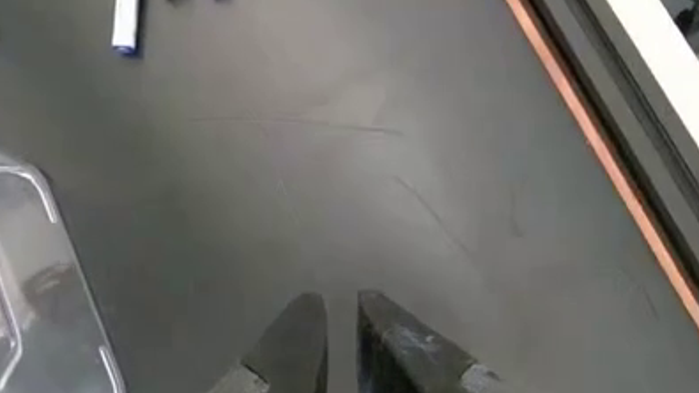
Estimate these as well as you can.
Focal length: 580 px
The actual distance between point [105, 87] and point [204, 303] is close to 11.2 centimeters.
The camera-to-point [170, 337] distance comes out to 24.2 centimeters.
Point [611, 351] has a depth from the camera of 22.8 centimeters.
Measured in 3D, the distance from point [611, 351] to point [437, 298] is 6.6 centimeters.
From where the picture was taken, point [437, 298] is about 23.6 centimeters away.
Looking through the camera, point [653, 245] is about 23.2 centimeters away.
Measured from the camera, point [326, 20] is 25.6 centimeters away.
